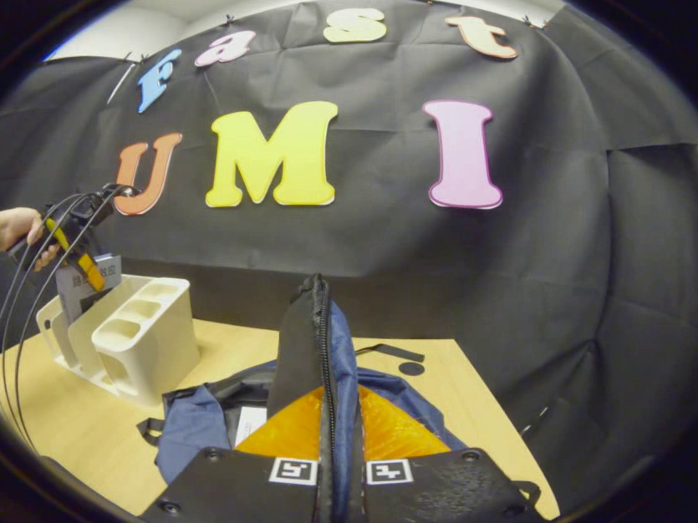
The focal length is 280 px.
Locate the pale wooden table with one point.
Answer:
(76, 423)

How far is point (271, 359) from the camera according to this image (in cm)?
54.2

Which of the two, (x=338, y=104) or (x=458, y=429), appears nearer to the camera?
(x=458, y=429)

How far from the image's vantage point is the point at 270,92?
60.5cm

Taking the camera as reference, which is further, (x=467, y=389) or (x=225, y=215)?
(x=225, y=215)

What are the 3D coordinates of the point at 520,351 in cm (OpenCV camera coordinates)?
(47.0, 25.9, 60.2)

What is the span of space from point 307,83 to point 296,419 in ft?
2.631

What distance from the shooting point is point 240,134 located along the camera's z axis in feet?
2.072

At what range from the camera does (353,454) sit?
7.2 centimetres

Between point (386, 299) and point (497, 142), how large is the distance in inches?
19.96

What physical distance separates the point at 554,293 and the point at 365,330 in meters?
0.512

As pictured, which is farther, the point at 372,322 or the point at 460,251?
the point at 372,322

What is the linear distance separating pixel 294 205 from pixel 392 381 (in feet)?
1.576

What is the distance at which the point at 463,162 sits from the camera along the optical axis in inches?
21.07

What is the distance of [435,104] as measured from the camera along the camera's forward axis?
526 millimetres

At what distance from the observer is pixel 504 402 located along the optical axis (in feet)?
2.082

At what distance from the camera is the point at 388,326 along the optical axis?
0.669 metres

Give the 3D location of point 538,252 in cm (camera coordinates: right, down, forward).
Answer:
(45.7, -3.8, 55.0)

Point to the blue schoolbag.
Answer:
(310, 382)
